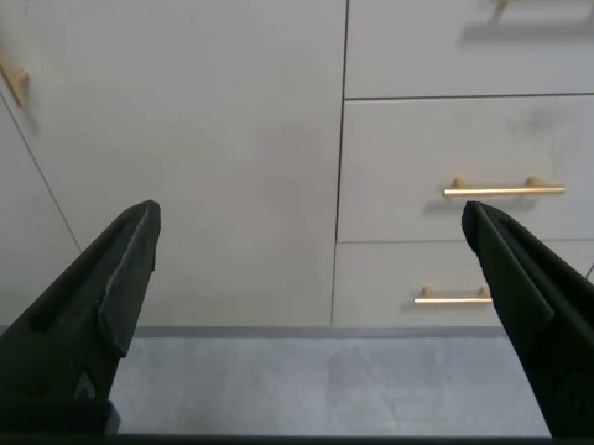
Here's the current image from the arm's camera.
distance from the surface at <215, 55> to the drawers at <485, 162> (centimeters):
33
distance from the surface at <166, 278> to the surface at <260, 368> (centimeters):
26
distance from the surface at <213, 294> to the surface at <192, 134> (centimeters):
28
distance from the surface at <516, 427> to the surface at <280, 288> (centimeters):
46
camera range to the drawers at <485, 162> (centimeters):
49
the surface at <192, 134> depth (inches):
18
